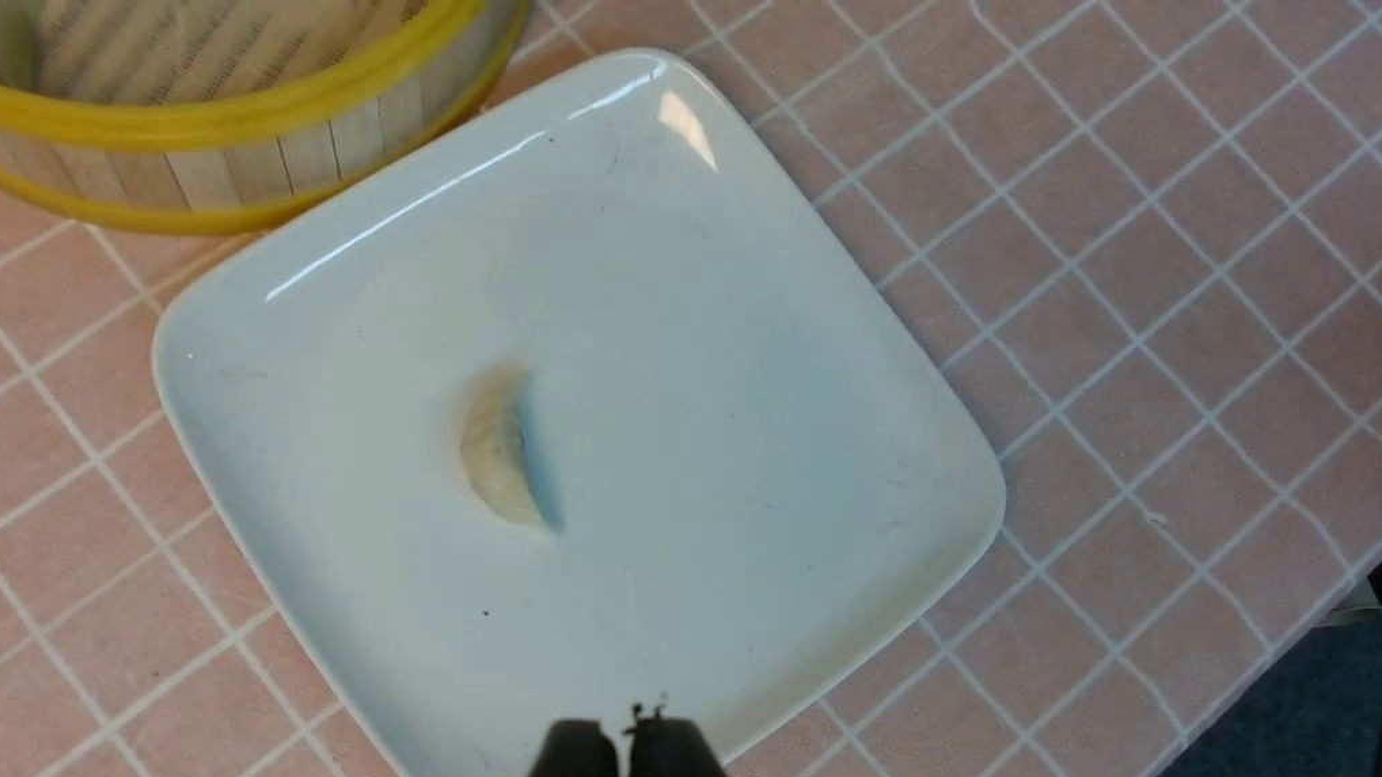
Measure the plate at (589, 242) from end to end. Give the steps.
Physical size: about 23.8 cm
Opposite edges: (383, 170), (774, 727)
Size in the image = sqrt((774 - 383)^2 + (727 - 170)^2) = 681 px
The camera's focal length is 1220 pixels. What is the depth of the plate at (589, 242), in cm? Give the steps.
Distance from the camera = focal length * physical size / size in the image = 1220 * 23.8 / 681 = 42.6 cm
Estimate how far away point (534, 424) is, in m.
0.438
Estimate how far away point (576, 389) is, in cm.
44.4
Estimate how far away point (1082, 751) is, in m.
0.437
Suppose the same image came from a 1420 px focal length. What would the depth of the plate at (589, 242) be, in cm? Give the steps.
Distance from the camera = focal length * physical size / size in the image = 1420 * 23.8 / 681 = 49.6 cm
